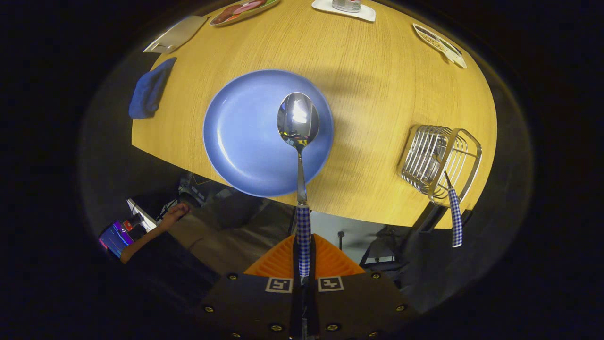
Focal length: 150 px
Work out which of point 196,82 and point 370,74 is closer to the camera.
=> point 370,74
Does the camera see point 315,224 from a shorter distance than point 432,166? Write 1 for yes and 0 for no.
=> 0
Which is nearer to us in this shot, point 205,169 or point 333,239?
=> point 205,169
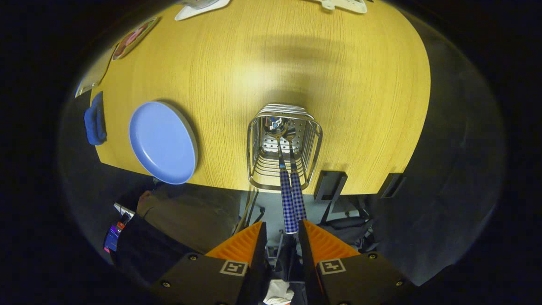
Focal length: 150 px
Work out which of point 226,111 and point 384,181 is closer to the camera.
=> point 226,111
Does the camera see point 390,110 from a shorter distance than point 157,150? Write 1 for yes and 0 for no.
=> 1
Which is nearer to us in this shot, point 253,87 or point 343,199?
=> point 253,87
